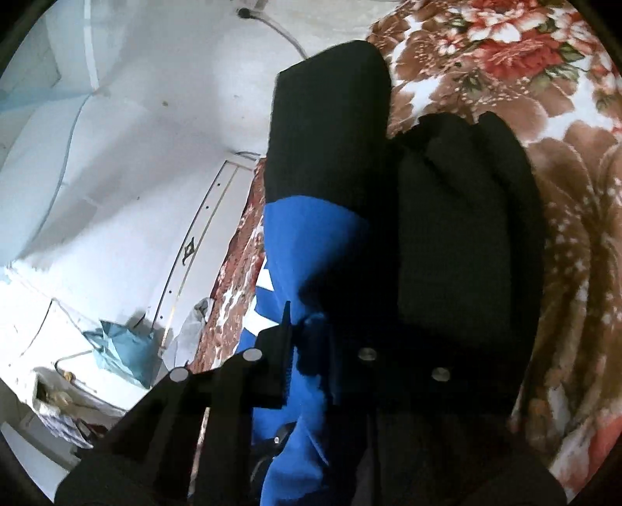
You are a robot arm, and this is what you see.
closer one? the spot at pixel (x=187, y=422) / the spot at pixel (x=223, y=125)
=> The spot at pixel (x=187, y=422) is closer.
closer one? the spot at pixel (x=187, y=362) / the spot at pixel (x=134, y=228)
=> The spot at pixel (x=187, y=362) is closer.
closer one? the spot at pixel (x=410, y=113) / the spot at pixel (x=439, y=93)
=> The spot at pixel (x=439, y=93) is closer.
What's the depth of the spot at pixel (x=179, y=163) in this frame? In cm, please. Round it.
=> Looks like 116cm.
